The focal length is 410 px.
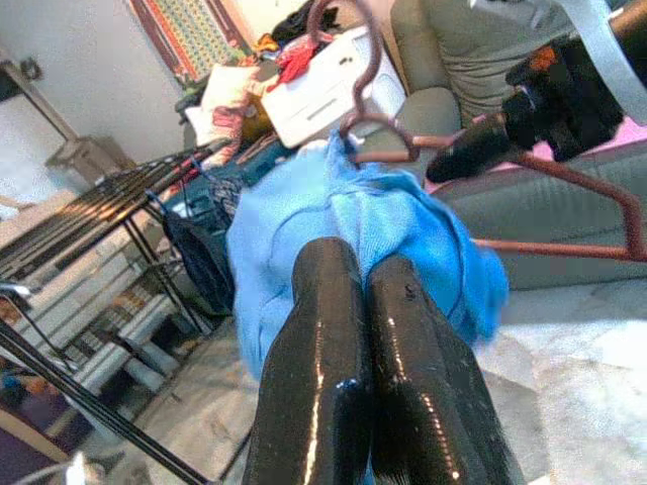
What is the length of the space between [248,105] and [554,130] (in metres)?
1.392

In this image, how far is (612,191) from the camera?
0.252m

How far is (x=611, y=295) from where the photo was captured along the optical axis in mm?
1032

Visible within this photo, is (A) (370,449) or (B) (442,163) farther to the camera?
(B) (442,163)

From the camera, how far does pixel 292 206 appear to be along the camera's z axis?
147mm

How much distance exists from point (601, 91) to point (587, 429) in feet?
2.833

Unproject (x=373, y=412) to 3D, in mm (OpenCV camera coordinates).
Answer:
(7, 25, 61)

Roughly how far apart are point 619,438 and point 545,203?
483mm

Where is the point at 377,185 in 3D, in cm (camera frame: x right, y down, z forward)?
(1.6, -1.8, 13.3)

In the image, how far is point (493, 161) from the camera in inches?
10.15

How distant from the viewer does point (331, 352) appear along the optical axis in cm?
6.1

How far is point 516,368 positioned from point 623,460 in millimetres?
274

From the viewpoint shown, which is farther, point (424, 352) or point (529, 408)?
point (529, 408)

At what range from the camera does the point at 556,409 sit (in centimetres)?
88.6

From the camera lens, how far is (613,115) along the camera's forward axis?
0.694ft

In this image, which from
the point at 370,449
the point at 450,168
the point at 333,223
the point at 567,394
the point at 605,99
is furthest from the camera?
the point at 567,394

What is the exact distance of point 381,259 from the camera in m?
0.093

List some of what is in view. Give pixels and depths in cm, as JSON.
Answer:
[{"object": "blue cloth", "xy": [334, 222], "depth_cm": 11.4}]
